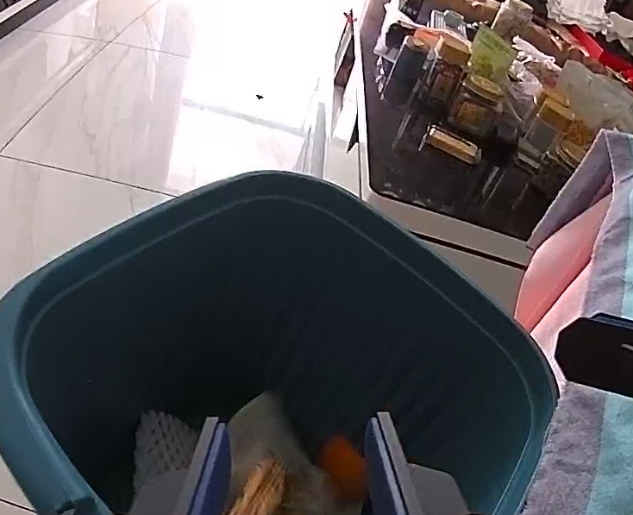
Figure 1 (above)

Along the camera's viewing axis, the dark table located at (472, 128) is 35.7 in out.
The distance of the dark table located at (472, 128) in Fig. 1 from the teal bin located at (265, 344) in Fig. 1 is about 30.1 in.
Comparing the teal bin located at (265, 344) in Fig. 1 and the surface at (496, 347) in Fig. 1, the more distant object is the teal bin located at (265, 344) in Fig. 1.
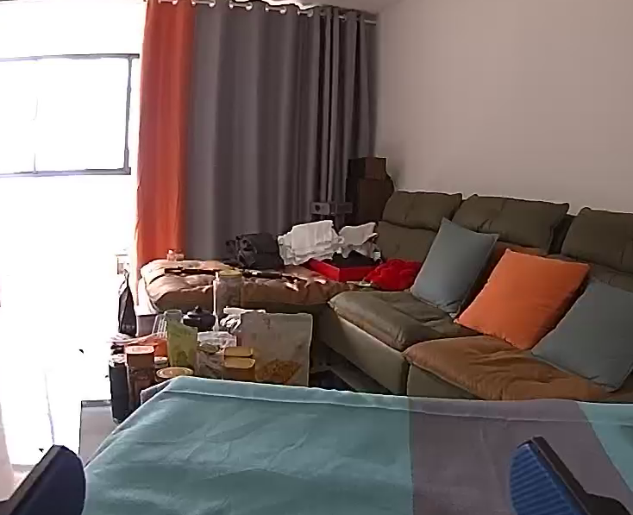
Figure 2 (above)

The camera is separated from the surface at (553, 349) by 59.7 in.
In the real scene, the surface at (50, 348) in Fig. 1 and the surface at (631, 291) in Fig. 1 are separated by 9.0 in, point to point.
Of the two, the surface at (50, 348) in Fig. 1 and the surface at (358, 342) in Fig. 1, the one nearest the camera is the surface at (50, 348) in Fig. 1.
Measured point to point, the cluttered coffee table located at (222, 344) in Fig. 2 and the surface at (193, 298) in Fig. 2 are 38.8 in apart.
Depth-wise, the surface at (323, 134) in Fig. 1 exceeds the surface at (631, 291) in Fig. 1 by 49.3 in.
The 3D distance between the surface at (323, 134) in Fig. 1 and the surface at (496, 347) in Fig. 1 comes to 51.3 in.
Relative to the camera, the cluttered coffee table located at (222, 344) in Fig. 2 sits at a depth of 43.2 in.
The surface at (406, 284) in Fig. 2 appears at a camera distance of 94.9 in.
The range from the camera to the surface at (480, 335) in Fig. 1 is 8.3 in.
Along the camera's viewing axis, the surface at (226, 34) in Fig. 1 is 75.1 in out.
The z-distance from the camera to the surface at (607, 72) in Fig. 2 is 70.8 in.
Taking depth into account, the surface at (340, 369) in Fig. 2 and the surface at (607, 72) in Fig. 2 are 65.1 in apart.
